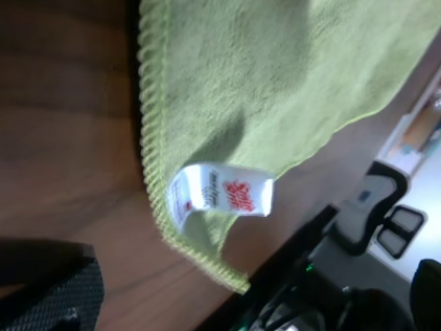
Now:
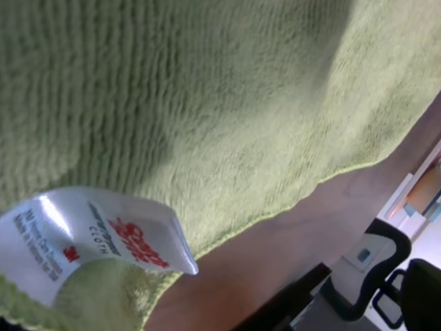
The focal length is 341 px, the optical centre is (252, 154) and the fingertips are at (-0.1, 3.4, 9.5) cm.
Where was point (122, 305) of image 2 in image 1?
[205, 239]
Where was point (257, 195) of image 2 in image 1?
[289, 149]
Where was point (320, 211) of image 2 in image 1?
[329, 157]
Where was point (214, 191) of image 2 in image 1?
[263, 149]
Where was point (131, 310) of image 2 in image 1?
[209, 243]
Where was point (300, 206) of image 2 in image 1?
[318, 154]
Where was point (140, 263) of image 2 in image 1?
[233, 209]
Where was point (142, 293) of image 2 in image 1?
[216, 232]
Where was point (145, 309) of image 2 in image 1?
[218, 242]
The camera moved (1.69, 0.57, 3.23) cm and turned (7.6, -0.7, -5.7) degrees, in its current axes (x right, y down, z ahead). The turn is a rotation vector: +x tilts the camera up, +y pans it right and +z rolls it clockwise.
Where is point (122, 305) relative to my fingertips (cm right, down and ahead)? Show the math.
In image 1: (205, 239)
Lens distortion: small
With the camera's turn undone = (205, 239) rotated by (-7.6, 0.7, 5.7) degrees = (196, 284)
Disparity in x = 196 − 122 = 74 px
Pixels from centre = 196 − 252 = -56 px
Depth = (focal length × move right − pixels from centre × move ahead) ÷ disparity = (341 × 1.69 − (-56) × 3.23) ÷ 74 = (576.29 − (-180.88)) ÷ 74 = 757.17 ÷ 74 = 10.2 cm
Right of the camera = (x − centre x) × depth ÷ focal length = (122 − 252) × 10.2 ÷ 341 = -3.9 cm
Down from the camera = (y − centre y) × depth ÷ focal length = (305 − 154) × 10.2 ÷ 341 = 4.5 cm
Offset = (right, down, depth) − fingertips = (-3.9, 4.5, 10.2) − (-0.1, 3.4, 9.5) = (-3.8, 1.1, 0.7) cm
Would the fingertips close on that exact spot? maybe
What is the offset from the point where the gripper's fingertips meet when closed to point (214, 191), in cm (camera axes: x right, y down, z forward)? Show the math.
In image 1: (263, 149)
Lens distortion: small
With the camera's turn undone = (263, 149) rotated by (-7.6, 0.7, 5.7) degrees = (265, 196)
Disparity in x = 265 − 214 = 51 px
Pixels from centre = 265 − 252 = 13 px
Depth = (focal length × move right − pixels from centre × move ahead) ÷ disparity = (341 × 1.69 − 13 × 3.23) ÷ 51 = (576.29 − 41.99) ÷ 51 = 534.3 ÷ 51 = 10.5 cm
Right of the camera = (x − centre x) × depth ÷ focal length = (214 − 252) × 10.5 ÷ 341 = -1.2 cm
Down from the camera = (y − centre y) × depth ÷ focal length = (191 − 154) × 10.5 ÷ 341 = 1.1 cm
Offset = (right, down, depth) − fingertips = (-1.2, 1.1, 10.5) − (-0.1, 3.4, 9.5) = (-1.1, -2.3, 1.0) cm
Would the fingertips close on that exact spot? no
